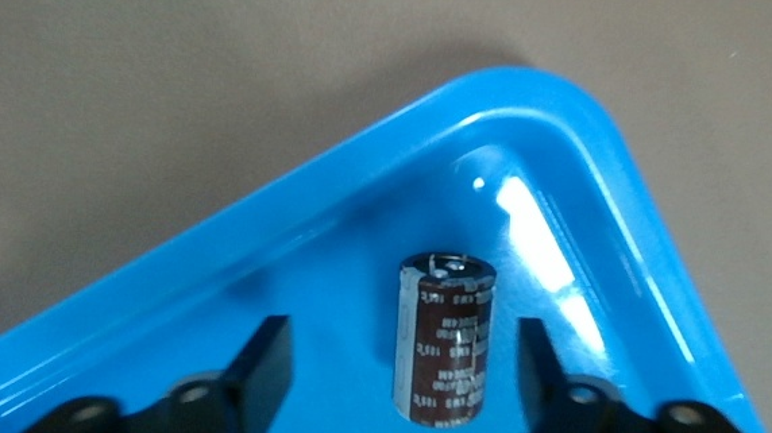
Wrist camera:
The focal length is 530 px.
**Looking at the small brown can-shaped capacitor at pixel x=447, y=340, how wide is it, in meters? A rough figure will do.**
From the image, the width of the small brown can-shaped capacitor at pixel x=447, y=340 is estimated at 0.03 meters.

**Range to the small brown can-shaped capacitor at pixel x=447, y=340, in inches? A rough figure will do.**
The z-distance from the camera to the small brown can-shaped capacitor at pixel x=447, y=340 is 6 inches.

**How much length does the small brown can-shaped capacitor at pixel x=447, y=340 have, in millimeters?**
Based on the photo, the length of the small brown can-shaped capacitor at pixel x=447, y=340 is estimated at 52 millimeters.

